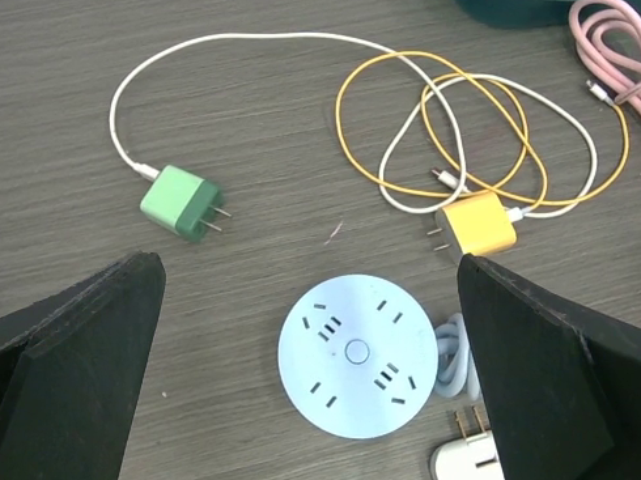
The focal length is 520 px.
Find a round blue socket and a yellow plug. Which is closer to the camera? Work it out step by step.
Round blue socket: pixel (357, 351), depth ≈ 31.9 cm
Yellow plug: pixel (480, 226), depth ≈ 35.9 cm
Compare the depths: 31.9 < 35.9
Answer: round blue socket
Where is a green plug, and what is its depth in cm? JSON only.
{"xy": [181, 204], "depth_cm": 35.9}
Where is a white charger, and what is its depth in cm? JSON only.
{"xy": [471, 475], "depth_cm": 30.8}
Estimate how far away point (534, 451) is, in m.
0.100
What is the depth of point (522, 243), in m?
0.384
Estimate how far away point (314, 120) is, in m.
0.420
